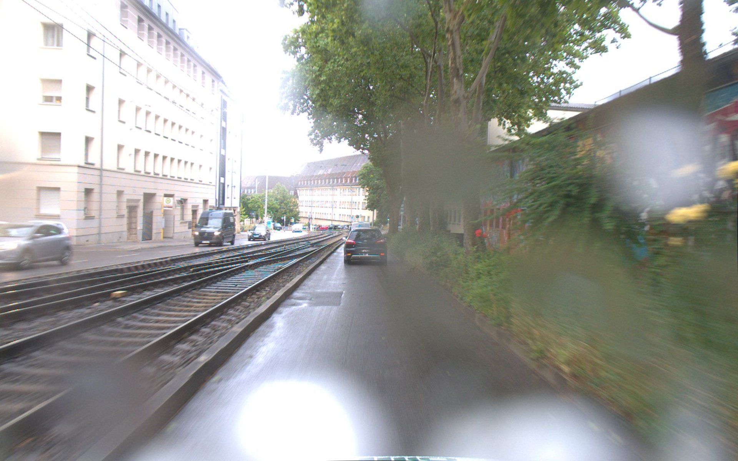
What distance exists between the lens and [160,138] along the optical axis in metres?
49.3

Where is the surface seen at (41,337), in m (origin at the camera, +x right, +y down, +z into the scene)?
(-4.16, 1.31, 7.73)

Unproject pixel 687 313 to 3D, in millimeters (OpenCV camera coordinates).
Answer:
(2173, 572, 4313)

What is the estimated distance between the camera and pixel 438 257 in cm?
1709

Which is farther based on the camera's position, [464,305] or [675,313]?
[464,305]

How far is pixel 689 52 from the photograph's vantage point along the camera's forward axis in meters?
6.55

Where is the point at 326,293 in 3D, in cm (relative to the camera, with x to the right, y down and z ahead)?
(-108, 141, 1371)

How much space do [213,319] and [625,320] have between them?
675 centimetres

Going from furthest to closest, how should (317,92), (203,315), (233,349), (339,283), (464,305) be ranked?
(317,92) > (339,283) > (464,305) > (203,315) > (233,349)

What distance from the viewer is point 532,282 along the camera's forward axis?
8.20m

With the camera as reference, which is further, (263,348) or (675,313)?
(263,348)

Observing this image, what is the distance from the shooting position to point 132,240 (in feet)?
147

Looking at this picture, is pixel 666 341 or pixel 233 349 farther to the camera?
pixel 233 349

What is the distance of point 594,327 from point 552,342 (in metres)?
1.33

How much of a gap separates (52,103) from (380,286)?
3310cm

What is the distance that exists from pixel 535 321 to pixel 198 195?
57375mm

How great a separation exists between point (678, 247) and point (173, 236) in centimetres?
5287

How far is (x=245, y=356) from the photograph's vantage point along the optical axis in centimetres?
678

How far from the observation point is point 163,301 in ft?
39.1

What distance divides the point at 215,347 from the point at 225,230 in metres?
40.2

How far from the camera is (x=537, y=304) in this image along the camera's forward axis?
23.4 feet

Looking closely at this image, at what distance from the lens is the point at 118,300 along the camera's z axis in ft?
38.4

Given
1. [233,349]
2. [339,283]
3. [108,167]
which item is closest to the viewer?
[233,349]
